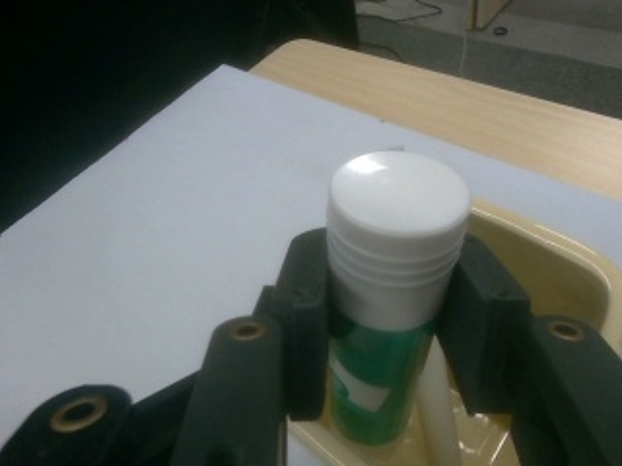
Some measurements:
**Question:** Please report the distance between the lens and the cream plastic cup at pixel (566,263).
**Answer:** That's 10.9 cm.

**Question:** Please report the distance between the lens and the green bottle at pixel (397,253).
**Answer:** That's 7.1 cm.

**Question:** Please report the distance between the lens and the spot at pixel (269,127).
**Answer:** That's 35.7 cm.

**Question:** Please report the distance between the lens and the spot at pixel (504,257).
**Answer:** That's 12.2 cm.

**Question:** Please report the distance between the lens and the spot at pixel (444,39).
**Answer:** That's 155.5 cm.

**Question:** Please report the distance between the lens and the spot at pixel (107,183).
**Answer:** That's 36.1 cm.

